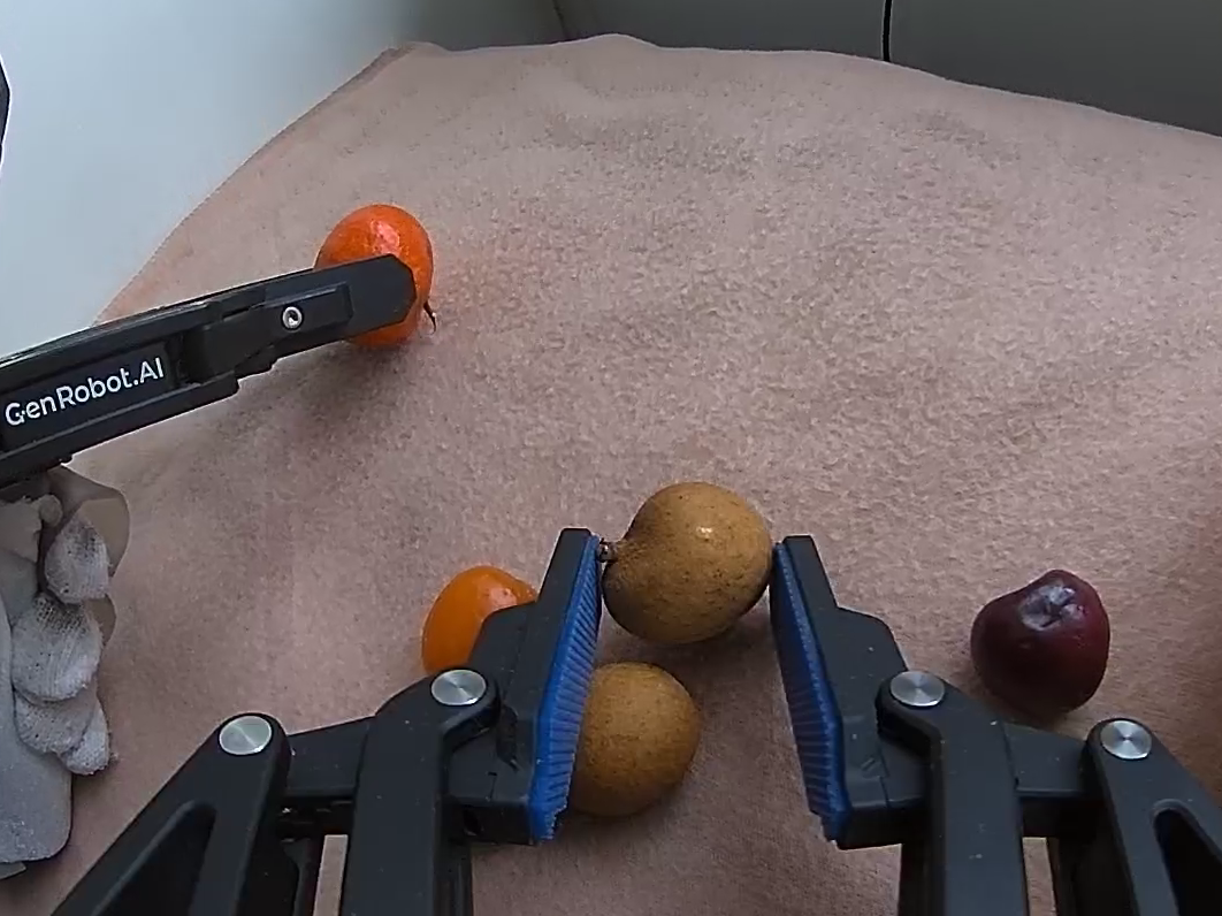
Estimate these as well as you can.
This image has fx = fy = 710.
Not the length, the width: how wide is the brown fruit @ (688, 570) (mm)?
Roughly 25 millimetres

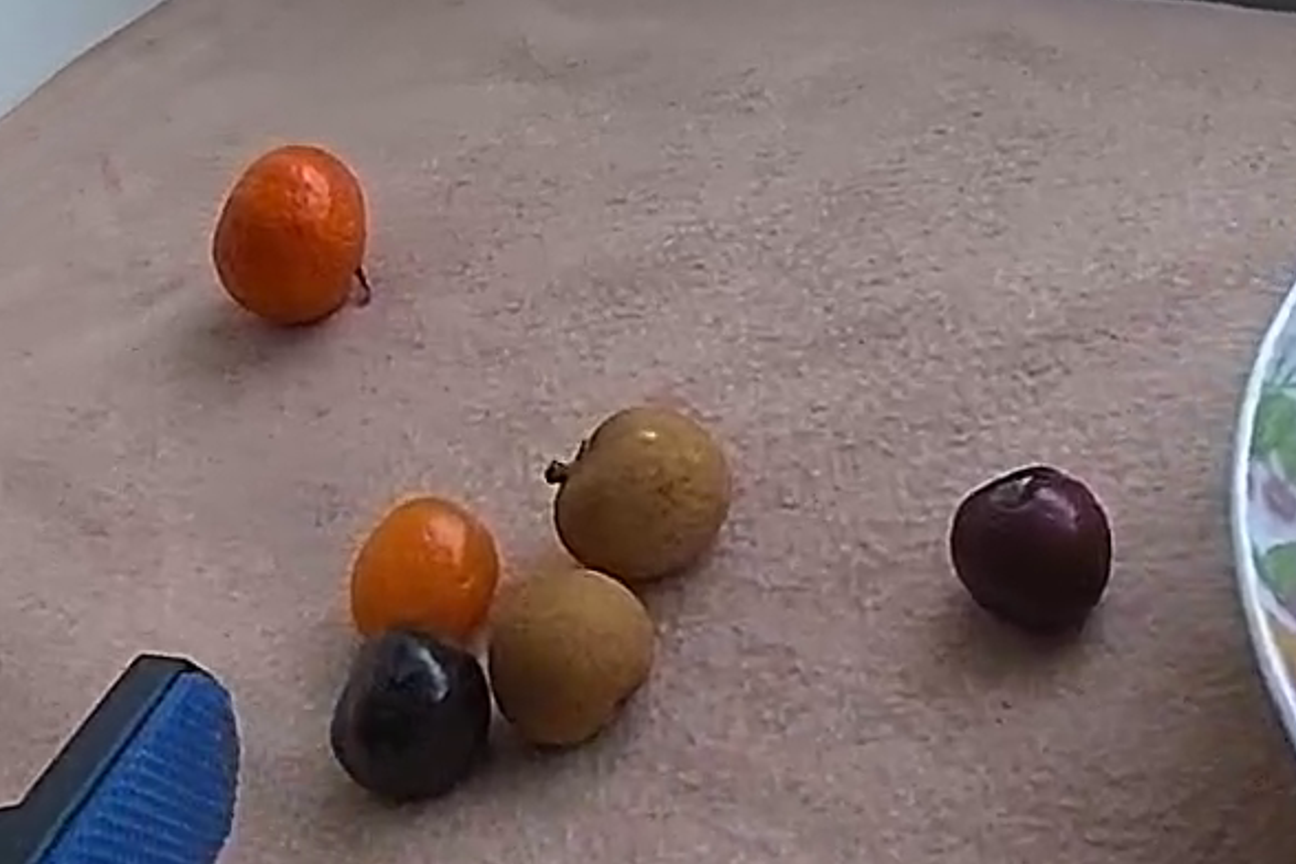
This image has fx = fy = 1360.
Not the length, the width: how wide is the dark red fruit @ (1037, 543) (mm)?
Roughly 24 millimetres

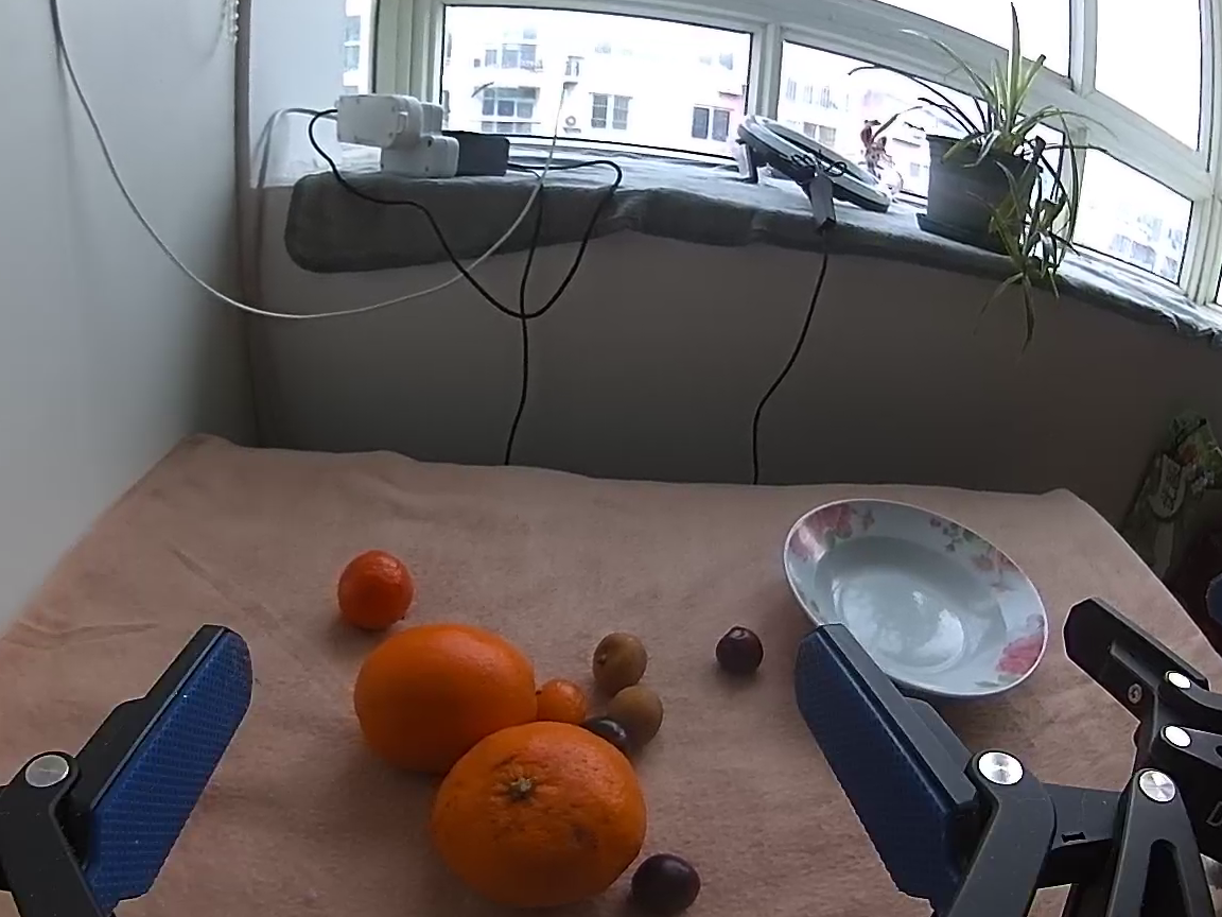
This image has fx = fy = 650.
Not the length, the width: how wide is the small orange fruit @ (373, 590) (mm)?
Roughly 39 millimetres

